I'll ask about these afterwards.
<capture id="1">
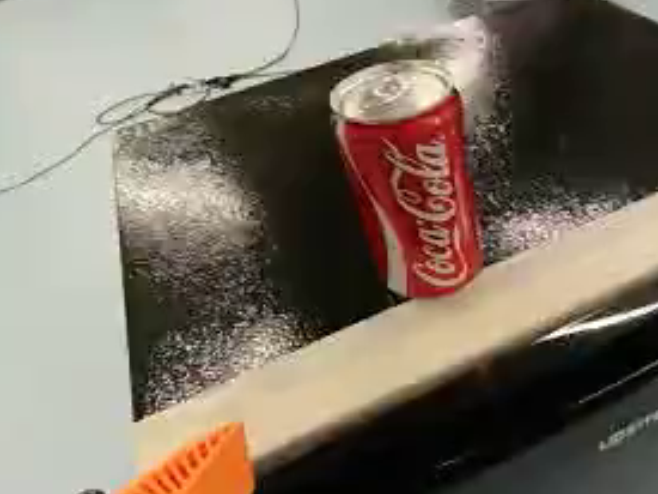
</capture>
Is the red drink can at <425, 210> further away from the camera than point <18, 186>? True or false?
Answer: False.
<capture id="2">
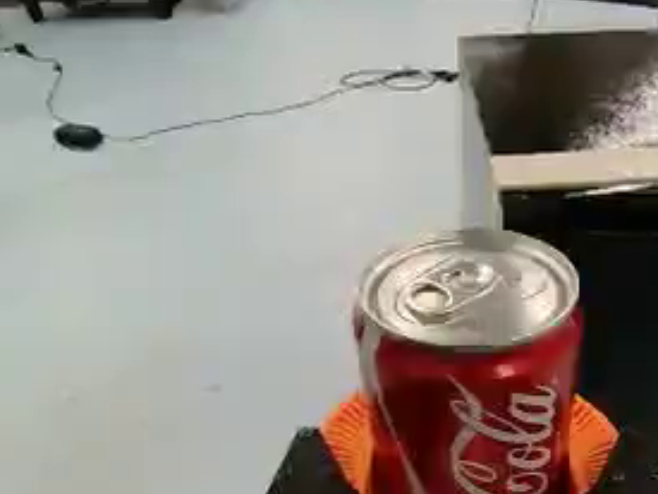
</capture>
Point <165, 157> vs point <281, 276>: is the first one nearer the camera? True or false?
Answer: False.
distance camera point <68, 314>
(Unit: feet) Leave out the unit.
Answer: 5.5
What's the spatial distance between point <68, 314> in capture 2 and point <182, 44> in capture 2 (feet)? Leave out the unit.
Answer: 8.0
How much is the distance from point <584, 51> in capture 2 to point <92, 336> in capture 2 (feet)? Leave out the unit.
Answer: 4.5
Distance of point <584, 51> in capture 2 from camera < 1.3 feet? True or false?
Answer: False.
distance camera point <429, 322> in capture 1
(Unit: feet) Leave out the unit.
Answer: 0.9
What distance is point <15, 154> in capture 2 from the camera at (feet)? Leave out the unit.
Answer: 8.7
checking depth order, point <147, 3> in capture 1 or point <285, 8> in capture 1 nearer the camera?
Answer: point <285, 8> in capture 1
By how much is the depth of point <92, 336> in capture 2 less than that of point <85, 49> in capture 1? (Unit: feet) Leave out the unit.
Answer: 6.5
